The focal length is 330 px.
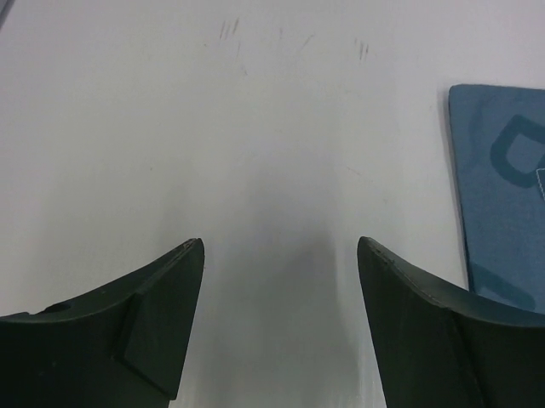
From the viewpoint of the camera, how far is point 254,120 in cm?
20.3

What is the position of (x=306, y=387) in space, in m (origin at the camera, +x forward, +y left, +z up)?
(0.153, -0.014, -0.085)

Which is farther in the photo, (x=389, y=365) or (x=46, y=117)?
(x=46, y=117)

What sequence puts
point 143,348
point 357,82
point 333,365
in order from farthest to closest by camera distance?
point 357,82
point 333,365
point 143,348

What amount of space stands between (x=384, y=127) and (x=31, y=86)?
0.758ft

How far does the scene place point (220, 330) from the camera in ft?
0.533

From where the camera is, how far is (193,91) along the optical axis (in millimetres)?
212

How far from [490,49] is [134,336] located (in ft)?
0.845

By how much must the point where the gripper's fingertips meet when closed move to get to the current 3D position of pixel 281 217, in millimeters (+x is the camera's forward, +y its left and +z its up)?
(32, -2, 12)

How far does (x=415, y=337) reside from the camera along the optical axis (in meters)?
0.084

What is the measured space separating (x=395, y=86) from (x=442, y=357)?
178 millimetres

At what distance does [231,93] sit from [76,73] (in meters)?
0.108

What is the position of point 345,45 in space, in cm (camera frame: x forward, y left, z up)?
(22.0, -4.6, 10.6)

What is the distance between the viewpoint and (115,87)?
21.6 cm

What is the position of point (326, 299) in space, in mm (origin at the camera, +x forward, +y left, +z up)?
(166, -25, -47)

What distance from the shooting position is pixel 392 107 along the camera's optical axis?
0.664 feet

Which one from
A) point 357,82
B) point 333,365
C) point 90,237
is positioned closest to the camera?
point 333,365

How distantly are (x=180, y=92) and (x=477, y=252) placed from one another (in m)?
0.196

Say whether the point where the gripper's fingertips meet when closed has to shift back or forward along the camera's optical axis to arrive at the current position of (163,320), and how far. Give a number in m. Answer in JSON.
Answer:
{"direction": "back", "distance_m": 0.048}

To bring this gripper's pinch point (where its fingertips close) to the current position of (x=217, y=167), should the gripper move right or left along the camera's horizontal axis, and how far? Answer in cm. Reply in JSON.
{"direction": "left", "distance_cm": 3.5}

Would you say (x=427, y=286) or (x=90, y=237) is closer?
(x=427, y=286)

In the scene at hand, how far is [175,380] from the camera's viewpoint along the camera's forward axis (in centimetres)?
11.2

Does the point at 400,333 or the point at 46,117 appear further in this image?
the point at 46,117

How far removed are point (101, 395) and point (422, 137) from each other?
19.3 cm

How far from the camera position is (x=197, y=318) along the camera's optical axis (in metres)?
0.165

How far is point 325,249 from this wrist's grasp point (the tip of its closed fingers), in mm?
35

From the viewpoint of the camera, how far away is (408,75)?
0.210 meters
